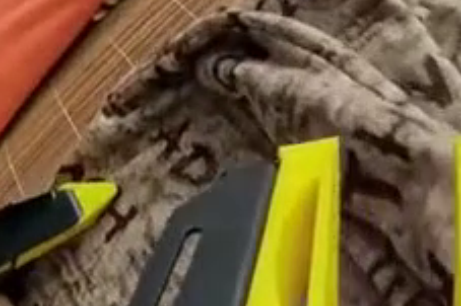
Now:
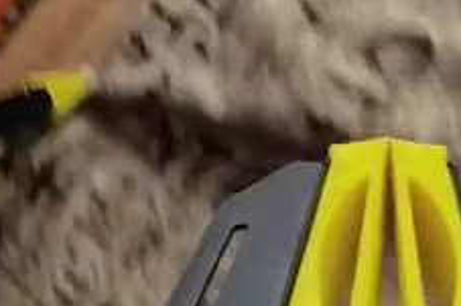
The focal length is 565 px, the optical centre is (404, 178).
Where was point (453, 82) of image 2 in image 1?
out of view
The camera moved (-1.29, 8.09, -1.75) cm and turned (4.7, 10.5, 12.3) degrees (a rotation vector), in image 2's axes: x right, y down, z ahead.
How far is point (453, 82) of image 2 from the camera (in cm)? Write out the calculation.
Match in image 1: out of view, so can't triangulate
Depth: about 26.1 cm
